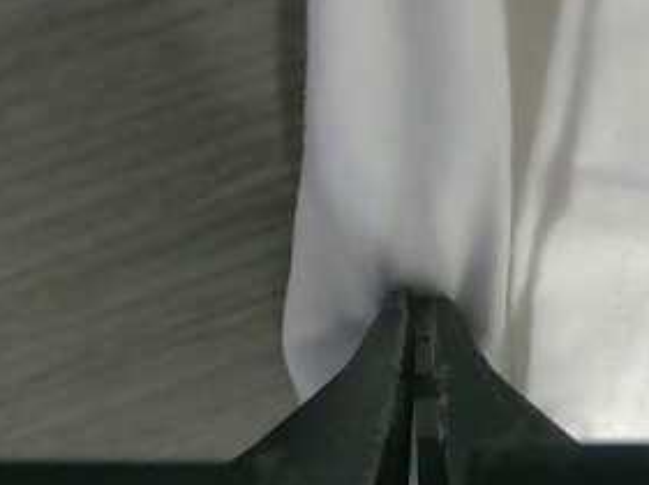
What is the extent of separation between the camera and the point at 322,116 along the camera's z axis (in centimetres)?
13.2

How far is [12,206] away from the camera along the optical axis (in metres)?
0.136

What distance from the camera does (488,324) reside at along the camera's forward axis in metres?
0.145

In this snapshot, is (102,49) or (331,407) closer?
(331,407)

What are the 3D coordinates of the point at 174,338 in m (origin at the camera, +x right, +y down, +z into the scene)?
(-0.023, 0.015, 0.148)

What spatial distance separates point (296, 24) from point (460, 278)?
0.152ft

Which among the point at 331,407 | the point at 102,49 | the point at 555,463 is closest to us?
the point at 555,463

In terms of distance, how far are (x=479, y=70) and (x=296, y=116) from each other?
2.7 centimetres

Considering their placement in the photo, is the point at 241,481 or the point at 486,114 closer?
the point at 241,481

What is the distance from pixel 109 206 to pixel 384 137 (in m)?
0.042

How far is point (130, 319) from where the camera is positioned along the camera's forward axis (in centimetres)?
14.6

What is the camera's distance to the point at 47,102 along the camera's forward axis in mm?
130

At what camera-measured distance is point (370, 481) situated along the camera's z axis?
0.250 feet

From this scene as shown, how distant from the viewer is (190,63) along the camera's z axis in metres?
0.129

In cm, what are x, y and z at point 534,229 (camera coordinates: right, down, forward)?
(3.3, -0.2, 14.2)

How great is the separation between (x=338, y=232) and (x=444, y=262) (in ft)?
0.056

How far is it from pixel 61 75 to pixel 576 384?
9.4 cm

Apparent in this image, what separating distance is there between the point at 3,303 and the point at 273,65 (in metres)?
0.055

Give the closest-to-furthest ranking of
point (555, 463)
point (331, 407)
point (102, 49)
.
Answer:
point (555, 463) < point (331, 407) < point (102, 49)

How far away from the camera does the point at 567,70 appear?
13.3 centimetres

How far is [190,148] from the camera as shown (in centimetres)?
13.5

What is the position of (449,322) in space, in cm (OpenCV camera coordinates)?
(1.8, 1.1, 12.8)
